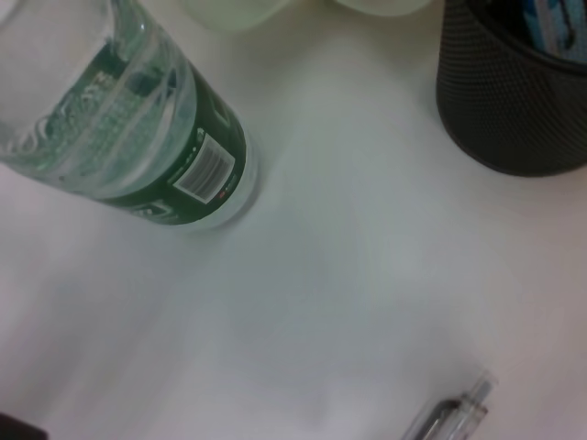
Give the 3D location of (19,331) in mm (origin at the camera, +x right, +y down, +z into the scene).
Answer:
(-131, 52, 263)

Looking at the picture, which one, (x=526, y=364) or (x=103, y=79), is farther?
(x=526, y=364)

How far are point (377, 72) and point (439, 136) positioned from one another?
0.136 feet

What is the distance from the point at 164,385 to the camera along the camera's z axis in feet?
0.803

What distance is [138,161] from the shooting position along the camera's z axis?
0.167m

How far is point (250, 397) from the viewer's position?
0.776 feet

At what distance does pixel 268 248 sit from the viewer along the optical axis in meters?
0.248

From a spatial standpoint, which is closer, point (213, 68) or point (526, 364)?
point (526, 364)

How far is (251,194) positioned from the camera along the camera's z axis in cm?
25.4

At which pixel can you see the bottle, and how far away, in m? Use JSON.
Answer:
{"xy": [157, 137], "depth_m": 0.166}

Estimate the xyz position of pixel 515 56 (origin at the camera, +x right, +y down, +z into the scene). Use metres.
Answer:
(0.056, -0.043, 0.145)

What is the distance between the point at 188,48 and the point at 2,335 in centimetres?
16.4

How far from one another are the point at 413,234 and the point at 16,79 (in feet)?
0.528

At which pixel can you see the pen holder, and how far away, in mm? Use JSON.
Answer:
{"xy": [514, 100], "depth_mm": 170}

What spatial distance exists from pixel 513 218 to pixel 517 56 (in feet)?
0.333

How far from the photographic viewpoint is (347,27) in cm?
26.2

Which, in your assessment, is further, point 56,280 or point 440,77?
point 56,280

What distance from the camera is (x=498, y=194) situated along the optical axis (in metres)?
0.233

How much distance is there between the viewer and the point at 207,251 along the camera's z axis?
253 millimetres
